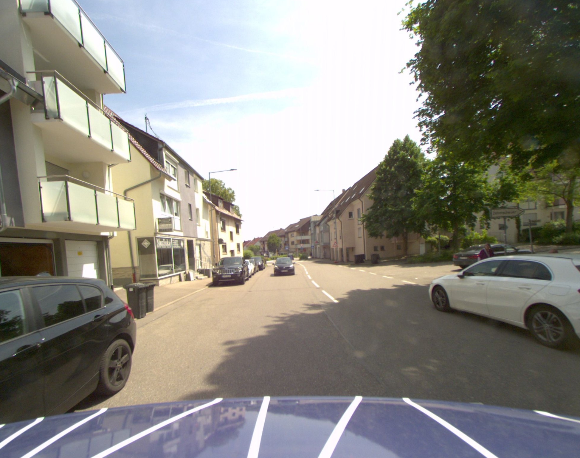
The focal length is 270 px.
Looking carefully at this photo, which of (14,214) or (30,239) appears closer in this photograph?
(14,214)

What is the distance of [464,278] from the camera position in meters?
6.30

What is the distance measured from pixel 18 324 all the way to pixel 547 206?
44.9 m

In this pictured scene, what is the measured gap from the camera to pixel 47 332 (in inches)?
95.8

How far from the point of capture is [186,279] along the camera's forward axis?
1802 centimetres

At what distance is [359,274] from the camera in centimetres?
2075

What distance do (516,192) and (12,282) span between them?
31748 mm

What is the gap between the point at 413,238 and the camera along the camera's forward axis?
3581 cm

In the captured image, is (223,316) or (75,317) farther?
(223,316)

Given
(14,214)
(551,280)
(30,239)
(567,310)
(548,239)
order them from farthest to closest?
(548,239)
(30,239)
(14,214)
(551,280)
(567,310)

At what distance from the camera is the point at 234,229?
120ft

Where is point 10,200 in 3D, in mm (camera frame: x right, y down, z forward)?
(-7437, -772, 6736)

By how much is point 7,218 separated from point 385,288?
45.1ft

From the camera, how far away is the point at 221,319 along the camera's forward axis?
715cm

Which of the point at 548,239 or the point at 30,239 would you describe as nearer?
the point at 30,239

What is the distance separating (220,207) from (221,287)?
59.8ft

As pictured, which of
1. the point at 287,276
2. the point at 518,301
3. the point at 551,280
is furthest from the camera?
the point at 287,276

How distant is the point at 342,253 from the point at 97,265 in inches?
1685

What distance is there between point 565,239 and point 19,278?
3954 cm

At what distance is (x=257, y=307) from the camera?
8.82m

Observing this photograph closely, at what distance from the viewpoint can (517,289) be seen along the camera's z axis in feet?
16.2

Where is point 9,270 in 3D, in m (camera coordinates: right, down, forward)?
(-9.54, 1.39, 8.34)

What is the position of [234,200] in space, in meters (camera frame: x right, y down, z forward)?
(-10.51, -5.20, 50.57)
